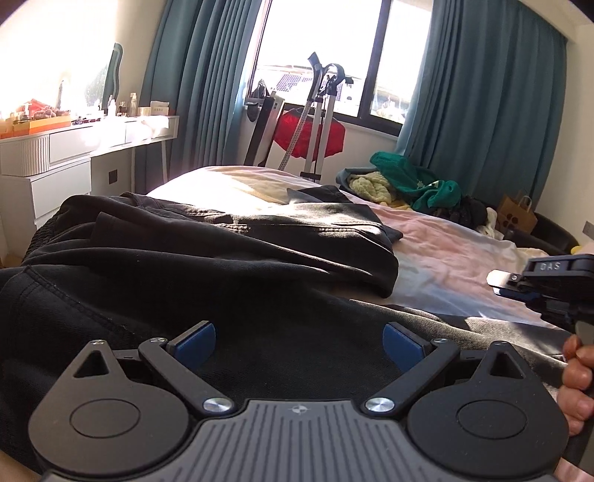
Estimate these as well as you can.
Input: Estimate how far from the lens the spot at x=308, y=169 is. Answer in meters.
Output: about 1.4 metres
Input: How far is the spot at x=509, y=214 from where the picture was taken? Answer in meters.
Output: about 1.4 metres
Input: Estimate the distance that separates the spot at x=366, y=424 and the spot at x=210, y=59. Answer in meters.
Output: about 2.1 metres
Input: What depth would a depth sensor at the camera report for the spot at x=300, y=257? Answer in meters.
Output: about 0.3 metres
